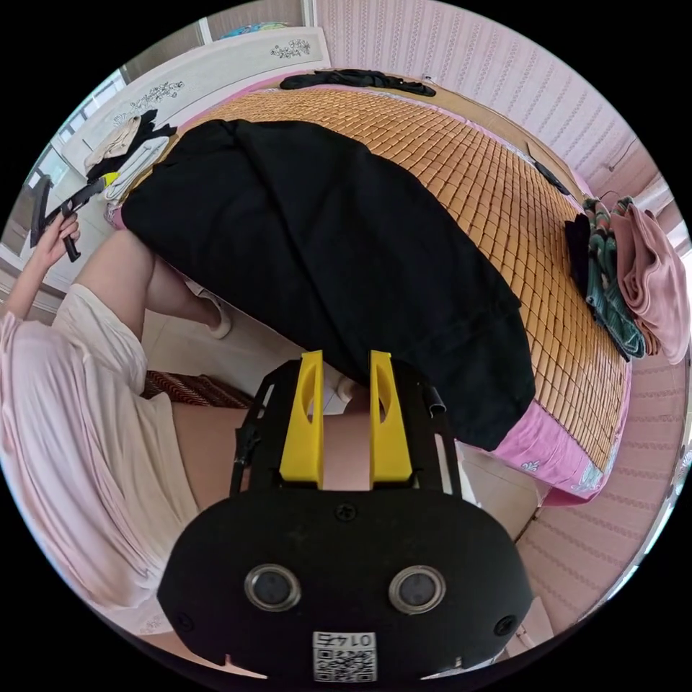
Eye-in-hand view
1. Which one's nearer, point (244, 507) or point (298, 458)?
Point (244, 507).
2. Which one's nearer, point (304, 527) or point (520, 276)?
Point (304, 527).
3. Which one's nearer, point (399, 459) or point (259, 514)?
Point (259, 514).
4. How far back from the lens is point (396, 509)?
4.3 cm.
